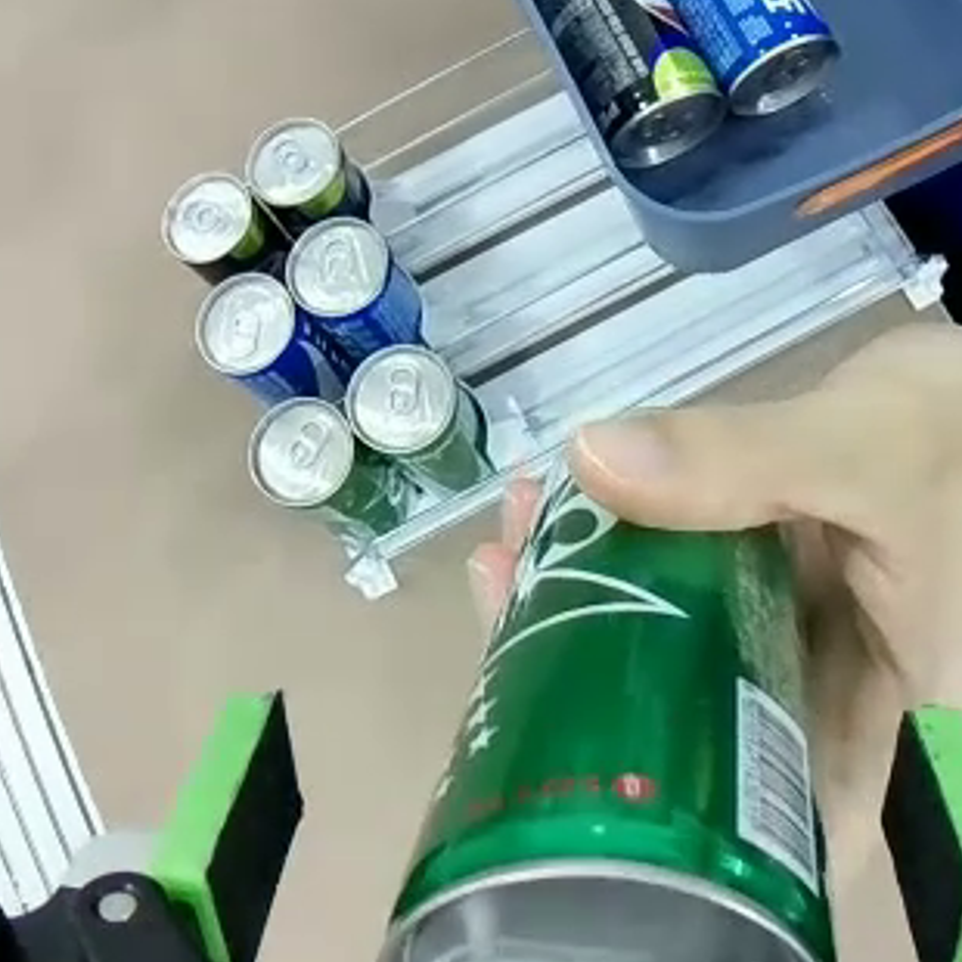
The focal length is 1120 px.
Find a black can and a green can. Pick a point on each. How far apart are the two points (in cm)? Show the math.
Black can: at (653, 94), depth ≈ 41.4 cm
Green can: at (308, 463), depth ≈ 50.8 cm
Difference in the image plane ≈ 21.0 cm
Depth difference = 50.8 - 41.4 = 9.4 cm
Straight-line distance = √(difference in the image plane² + depth difference²) = √(21.0² + 9.4²) = 23.0 cm
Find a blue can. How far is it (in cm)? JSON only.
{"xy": [764, 38], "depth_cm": 40.8}
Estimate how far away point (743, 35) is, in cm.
41.2
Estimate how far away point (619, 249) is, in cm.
66.3
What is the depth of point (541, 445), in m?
0.636
